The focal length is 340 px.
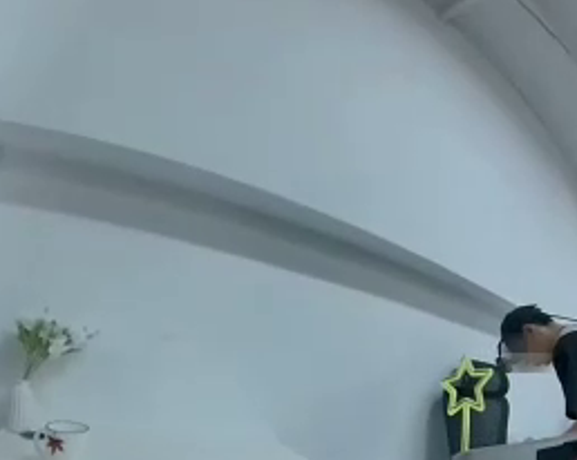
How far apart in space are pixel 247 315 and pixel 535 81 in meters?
2.789

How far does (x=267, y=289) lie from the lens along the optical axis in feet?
3.473

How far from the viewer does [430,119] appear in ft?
4.961

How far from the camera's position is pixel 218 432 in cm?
84.3

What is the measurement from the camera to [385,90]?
138.2cm

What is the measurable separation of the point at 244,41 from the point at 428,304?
4.063ft

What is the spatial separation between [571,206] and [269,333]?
2.937 m

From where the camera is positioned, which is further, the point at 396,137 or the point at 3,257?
the point at 396,137

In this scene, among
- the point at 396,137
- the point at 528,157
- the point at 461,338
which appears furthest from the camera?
the point at 528,157

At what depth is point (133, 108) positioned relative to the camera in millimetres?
834

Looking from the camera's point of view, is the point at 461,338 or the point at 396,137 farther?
the point at 461,338

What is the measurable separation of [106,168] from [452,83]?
170.7 cm

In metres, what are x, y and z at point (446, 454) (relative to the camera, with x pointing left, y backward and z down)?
(-0.798, -1.301, 1.027)

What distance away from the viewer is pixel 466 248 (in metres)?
1.409

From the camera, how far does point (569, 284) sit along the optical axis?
2140mm

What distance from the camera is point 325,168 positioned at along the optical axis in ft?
3.550

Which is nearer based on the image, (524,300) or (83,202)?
(83,202)

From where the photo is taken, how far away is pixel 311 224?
114.2cm

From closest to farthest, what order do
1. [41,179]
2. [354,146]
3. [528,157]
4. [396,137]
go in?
[41,179]
[354,146]
[396,137]
[528,157]

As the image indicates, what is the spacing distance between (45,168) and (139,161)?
0.888 ft

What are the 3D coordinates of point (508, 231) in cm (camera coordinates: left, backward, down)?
(-116.4, -168.7, -5.5)

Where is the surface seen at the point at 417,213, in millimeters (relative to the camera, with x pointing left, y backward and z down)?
(-478, -1272, -77)

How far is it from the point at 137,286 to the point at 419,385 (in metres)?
1.195
